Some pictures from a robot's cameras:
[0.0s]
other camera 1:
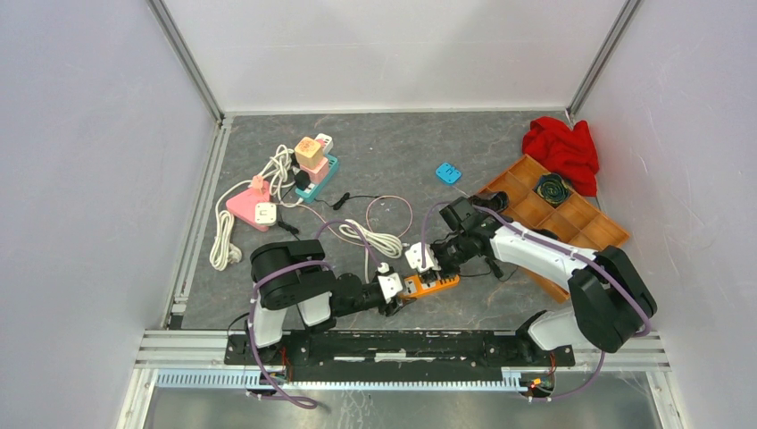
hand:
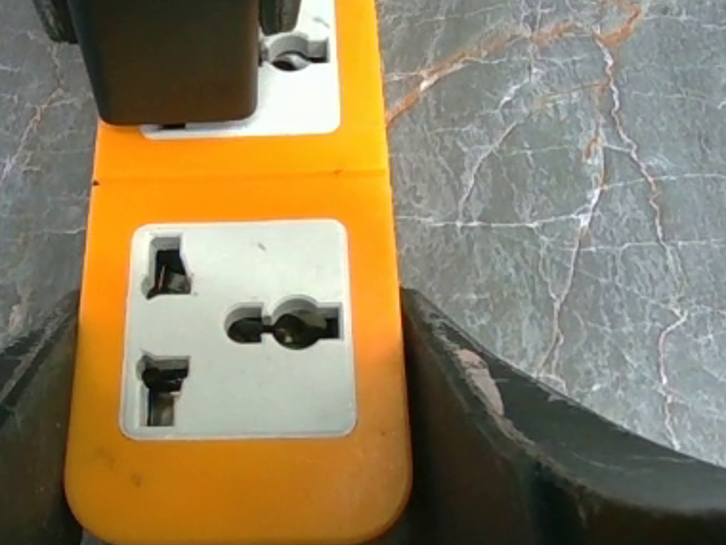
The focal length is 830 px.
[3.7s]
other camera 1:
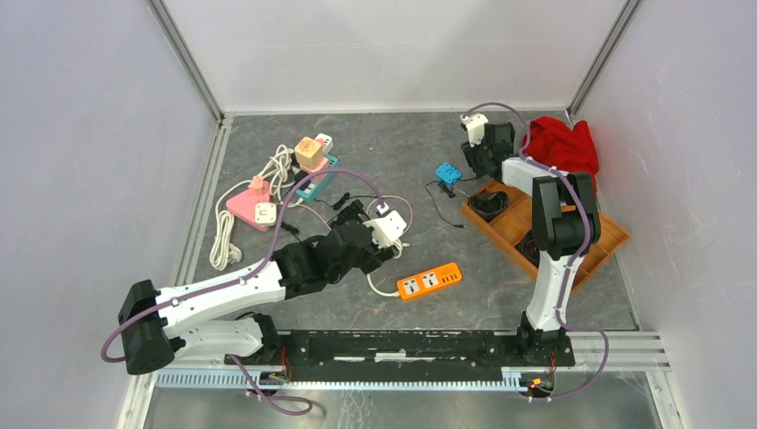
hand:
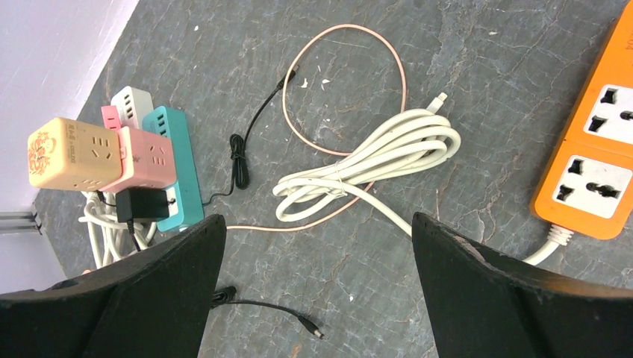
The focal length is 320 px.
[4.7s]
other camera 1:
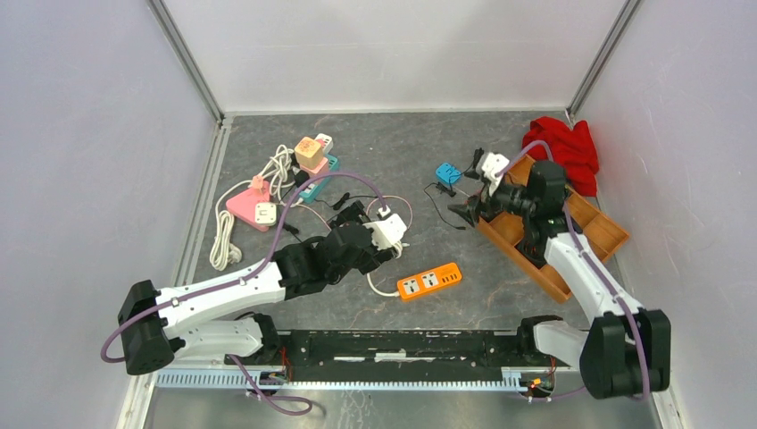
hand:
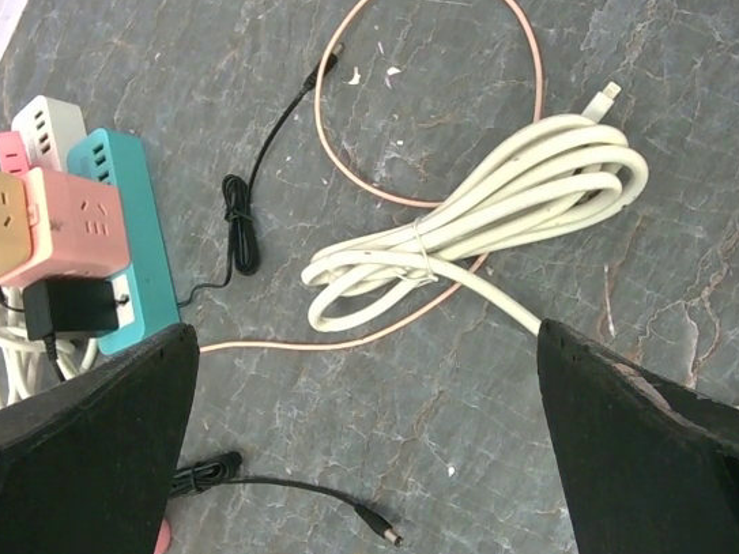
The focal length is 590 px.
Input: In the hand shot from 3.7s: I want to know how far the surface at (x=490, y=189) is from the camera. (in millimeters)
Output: 264mm
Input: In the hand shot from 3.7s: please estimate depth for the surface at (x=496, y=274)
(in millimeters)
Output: 80mm
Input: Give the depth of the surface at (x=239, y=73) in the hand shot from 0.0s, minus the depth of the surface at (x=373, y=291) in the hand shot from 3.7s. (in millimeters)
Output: -181mm
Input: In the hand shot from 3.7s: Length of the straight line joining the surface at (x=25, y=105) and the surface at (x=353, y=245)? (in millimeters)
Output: 582mm
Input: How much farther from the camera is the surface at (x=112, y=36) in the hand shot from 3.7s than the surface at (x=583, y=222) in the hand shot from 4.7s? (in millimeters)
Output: 252mm
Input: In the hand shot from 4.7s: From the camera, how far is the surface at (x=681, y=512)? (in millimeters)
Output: 80mm
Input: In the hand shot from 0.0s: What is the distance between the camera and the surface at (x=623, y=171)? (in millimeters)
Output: 171mm
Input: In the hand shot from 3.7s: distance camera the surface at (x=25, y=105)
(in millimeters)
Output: 519mm
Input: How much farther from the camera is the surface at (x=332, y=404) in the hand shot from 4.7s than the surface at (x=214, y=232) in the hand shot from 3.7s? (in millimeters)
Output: 214mm
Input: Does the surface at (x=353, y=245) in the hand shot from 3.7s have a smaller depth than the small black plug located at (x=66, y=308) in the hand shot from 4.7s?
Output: yes
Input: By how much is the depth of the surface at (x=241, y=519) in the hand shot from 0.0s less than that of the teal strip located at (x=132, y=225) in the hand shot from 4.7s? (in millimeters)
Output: 292mm
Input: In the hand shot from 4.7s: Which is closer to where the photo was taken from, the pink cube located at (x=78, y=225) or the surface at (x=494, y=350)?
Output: the surface at (x=494, y=350)
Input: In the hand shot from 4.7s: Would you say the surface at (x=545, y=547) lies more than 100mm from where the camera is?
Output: yes
